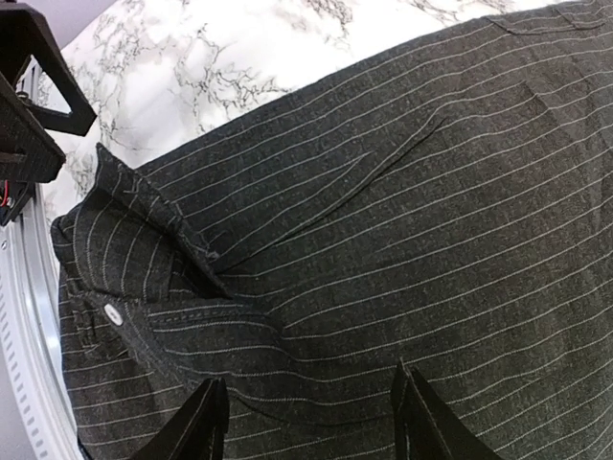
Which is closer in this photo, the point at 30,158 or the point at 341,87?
the point at 30,158

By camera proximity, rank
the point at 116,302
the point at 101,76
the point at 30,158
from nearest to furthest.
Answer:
the point at 30,158 → the point at 116,302 → the point at 101,76

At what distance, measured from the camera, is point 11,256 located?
249 millimetres

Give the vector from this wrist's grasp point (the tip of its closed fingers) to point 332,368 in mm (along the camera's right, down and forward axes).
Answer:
(14, 12, 47)

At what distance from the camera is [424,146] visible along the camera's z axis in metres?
0.16

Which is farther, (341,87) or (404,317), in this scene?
(341,87)

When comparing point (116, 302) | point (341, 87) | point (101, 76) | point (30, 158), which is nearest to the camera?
point (30, 158)

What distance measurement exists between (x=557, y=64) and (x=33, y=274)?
434 millimetres

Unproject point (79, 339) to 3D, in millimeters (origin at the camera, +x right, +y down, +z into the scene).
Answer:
(-137, 70, 166)

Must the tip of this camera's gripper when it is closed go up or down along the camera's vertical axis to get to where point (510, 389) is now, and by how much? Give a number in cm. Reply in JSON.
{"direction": "down", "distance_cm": 2.1}

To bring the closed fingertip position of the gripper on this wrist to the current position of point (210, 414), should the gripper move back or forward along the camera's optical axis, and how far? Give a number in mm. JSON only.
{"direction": "back", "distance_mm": 18}

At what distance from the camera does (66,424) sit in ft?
0.59

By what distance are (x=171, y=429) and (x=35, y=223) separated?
0.967 feet

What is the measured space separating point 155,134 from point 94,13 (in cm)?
36.3

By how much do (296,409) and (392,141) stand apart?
0.14m

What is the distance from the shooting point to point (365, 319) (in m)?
0.14

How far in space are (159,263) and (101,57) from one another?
31.5 cm

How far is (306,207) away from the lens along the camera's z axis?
167mm

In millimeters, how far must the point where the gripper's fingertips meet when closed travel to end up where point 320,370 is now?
50

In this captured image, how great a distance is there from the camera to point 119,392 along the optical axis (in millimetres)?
156

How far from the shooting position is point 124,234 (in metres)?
0.14

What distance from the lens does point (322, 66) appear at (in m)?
0.20

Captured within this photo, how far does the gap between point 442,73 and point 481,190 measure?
7.3cm

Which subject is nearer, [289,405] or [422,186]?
[289,405]

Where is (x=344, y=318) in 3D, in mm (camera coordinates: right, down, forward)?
(21, 42, 146)

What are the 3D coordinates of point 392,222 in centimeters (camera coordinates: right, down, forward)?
(4.4, -0.2, 15.2)

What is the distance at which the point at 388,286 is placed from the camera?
0.14 meters
